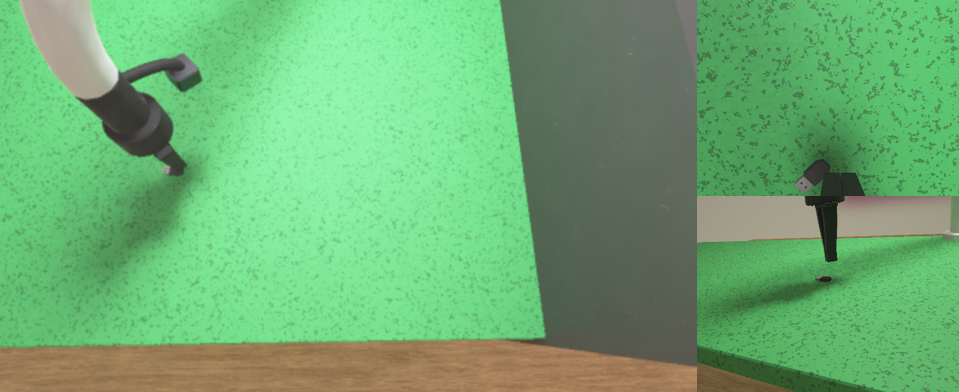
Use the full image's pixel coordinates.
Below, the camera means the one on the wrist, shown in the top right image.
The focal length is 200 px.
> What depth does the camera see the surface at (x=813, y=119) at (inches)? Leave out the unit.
6.8
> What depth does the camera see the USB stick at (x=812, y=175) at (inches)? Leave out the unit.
6.8
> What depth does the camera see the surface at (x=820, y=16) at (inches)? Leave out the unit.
6.3
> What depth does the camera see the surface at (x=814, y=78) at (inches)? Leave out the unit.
6.6
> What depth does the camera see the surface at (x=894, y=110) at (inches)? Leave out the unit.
6.9
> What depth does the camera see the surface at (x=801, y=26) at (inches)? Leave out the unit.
6.3
